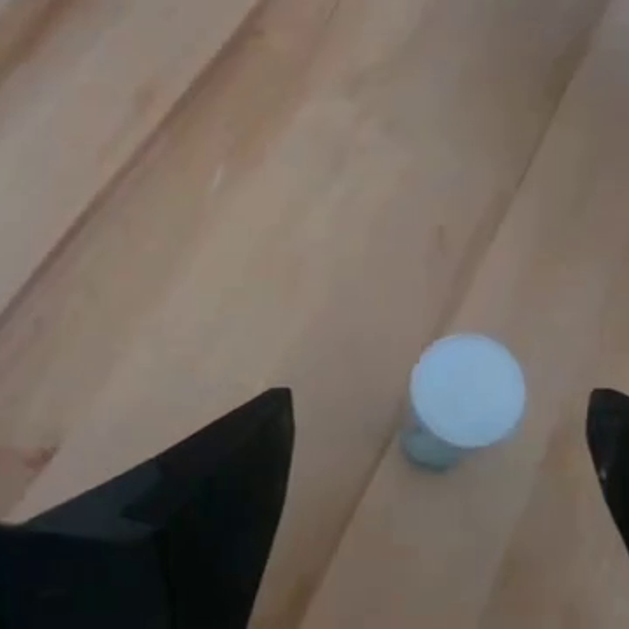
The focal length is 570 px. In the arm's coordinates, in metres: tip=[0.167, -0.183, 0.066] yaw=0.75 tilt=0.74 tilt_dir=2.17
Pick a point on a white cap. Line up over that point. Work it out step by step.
White cap: pixel (467, 374)
Spot straight below the gripper: (390, 473)
Offset right in the image ~ 0.011 m
Offset up in the image ~ 0.017 m
Image right, in the arm's axes = (cos(yaw), sin(yaw)) = (cos(0.75), sin(0.75)) = (0.732, 0.682)
Image up, in the arm's axes = (-sin(yaw), cos(yaw)) = (-0.682, 0.732)
Move = offset right * image right + offset up * image up = 0.011 * (0.732, 0.682) + 0.017 * (-0.682, 0.732) = (-0.004, 0.020) m
Target = tip + move = (0.167, -0.183) + (-0.004, 0.020) = (0.163, -0.163) m
Length of the move = sqrt((-0.004)**2 + 0.020**2) = 0.02040 m
Lined up before moving (within 0.02 m)? 0.02040 >= 0.02, so no
